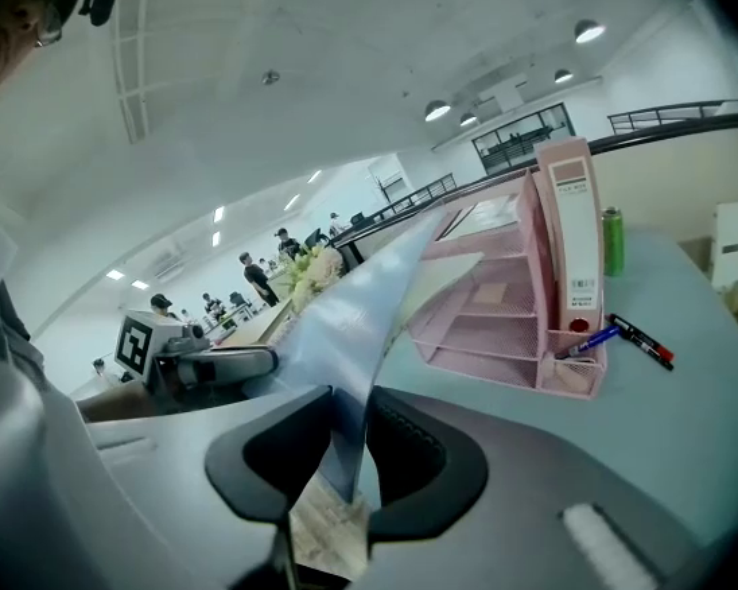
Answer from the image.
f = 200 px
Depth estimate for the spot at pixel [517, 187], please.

The depth is 0.53 meters.

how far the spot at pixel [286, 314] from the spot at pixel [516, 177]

Roughly 1.77 meters.

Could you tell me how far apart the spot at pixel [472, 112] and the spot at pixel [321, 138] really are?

They're about 4.80 meters apart.

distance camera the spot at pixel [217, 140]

It's about 1.73 meters away.

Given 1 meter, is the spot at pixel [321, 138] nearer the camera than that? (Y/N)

N

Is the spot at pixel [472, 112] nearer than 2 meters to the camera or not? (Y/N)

N

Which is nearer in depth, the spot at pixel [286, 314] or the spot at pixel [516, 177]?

That's the spot at pixel [516, 177].

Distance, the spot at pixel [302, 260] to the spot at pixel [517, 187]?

It's about 0.70 meters.

